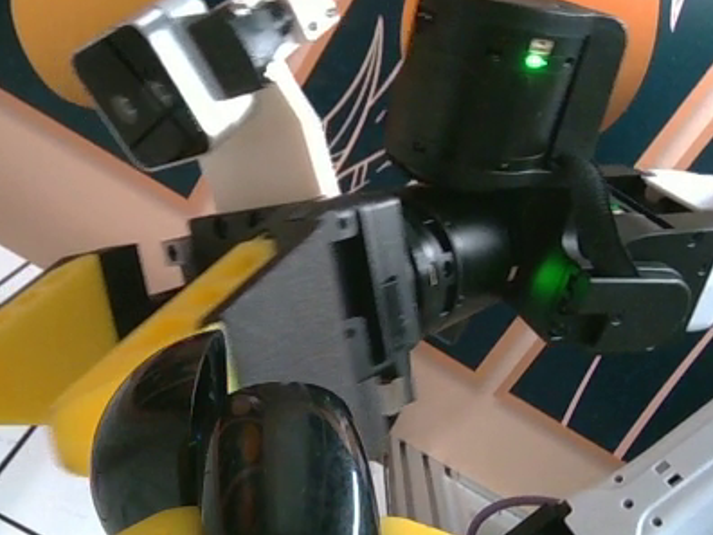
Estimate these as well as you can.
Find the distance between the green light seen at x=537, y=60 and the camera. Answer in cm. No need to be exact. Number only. 23
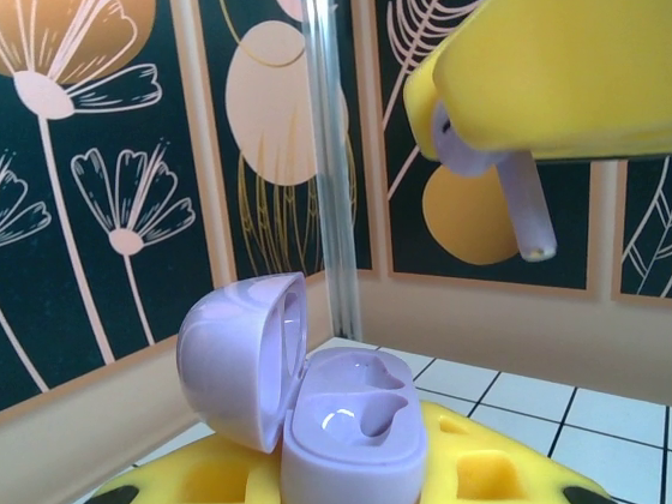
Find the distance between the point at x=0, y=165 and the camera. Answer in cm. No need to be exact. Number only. 45
